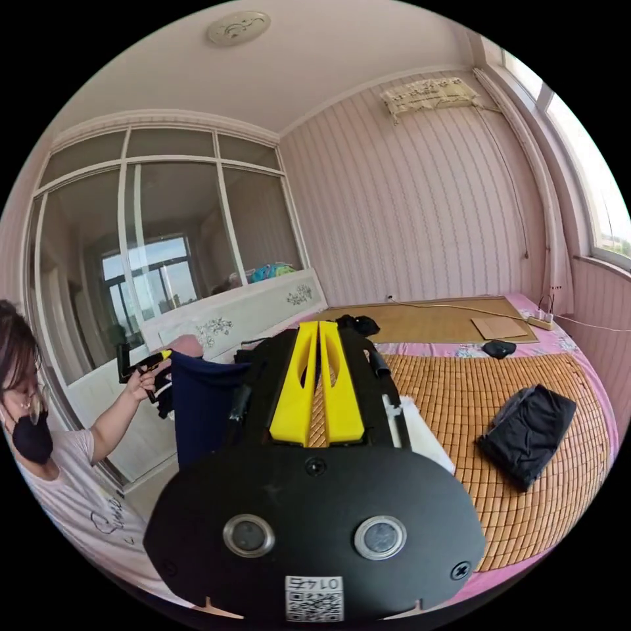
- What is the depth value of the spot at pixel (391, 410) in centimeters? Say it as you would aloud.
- six centimetres
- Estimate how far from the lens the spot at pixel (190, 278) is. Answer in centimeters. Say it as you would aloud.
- one hundred thirty-three centimetres
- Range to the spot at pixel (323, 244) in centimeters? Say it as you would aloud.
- two hundred nine centimetres
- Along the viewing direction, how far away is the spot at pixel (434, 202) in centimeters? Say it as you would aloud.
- one hundred twenty-seven centimetres
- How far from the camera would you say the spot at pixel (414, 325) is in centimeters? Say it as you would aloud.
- one hundred eighteen centimetres
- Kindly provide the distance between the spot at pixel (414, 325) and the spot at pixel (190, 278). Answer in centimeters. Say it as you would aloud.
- one hundred eighty centimetres
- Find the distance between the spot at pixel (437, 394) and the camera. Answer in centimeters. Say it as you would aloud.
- fifty-six centimetres
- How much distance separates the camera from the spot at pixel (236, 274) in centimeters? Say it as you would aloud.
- one hundred sixty centimetres
